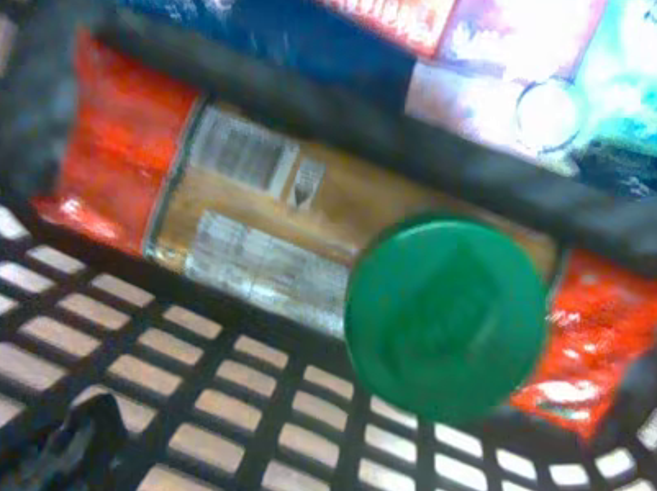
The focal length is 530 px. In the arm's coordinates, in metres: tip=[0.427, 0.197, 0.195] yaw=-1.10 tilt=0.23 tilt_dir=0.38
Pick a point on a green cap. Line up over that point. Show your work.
Green cap: at (446, 295)
Where the gripper would land: (395, 297)
Gap right in the image ≈ 0.016 m
Gap up in the image ≈ 0.000 m
Image right, in the arm's axes = (cos(yaw), sin(yaw)) = (cos(-1.10), sin(-1.10)) = (0.454, -0.891)
Image up, in the arm's axes = (-sin(yaw), cos(yaw)) = (0.891, 0.454)
Move = gap right × image right + gap up × image up = 0.016 × (0.454, -0.891) + 0.000 × (0.891, 0.454) = (0.007, -0.014) m
New position = tip + move = (0.427, 0.197) + (0.007, -0.014) = (0.434, 0.183) m
Distance to move = √(0.007² + (-0.014)²) = 0.016 m
Lined up to begin with (within 0.02 m)? 0.016 < 0.02, so yes
